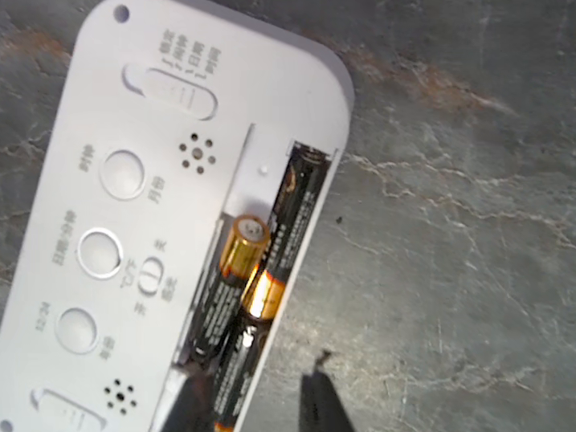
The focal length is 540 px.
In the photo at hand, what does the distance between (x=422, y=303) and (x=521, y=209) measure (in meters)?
0.043

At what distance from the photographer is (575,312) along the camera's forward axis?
0.620 ft

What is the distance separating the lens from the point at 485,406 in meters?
0.202

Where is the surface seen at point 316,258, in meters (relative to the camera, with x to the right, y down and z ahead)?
(0.009, 0.012, 0.194)

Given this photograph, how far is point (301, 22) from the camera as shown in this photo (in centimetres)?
17.0

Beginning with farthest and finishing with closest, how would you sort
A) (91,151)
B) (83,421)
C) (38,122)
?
(38,122) > (83,421) > (91,151)

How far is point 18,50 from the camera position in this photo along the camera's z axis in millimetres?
183

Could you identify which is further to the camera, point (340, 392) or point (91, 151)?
point (340, 392)

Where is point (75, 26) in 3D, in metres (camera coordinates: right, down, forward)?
(-0.075, -0.062, 0.178)

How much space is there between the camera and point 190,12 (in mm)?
128

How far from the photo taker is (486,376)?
19.9cm

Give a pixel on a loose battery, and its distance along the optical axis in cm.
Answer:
(233,281), 14.6 cm

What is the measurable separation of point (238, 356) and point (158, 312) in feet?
0.079

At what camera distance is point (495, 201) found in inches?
7.13

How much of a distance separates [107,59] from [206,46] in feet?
0.089

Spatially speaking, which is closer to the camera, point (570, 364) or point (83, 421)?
point (83, 421)

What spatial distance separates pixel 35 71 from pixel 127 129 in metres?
0.073

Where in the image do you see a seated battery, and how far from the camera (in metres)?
[299, 192], 0.140 metres

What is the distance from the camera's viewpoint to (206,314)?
15.1 cm
